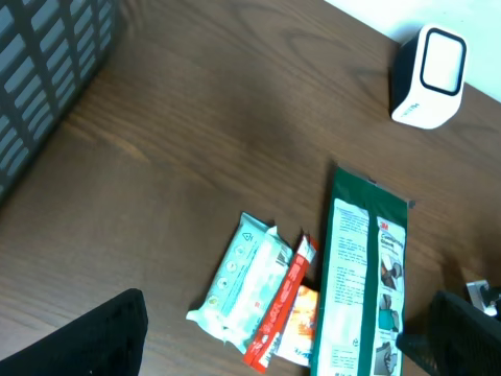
Query: In a straight line, how far is the green packet at [361, 297] from the fingertips?
1: 0.078 m
2: 0.621 m
3: 0.312 m
4: 0.156 m
Result: 3
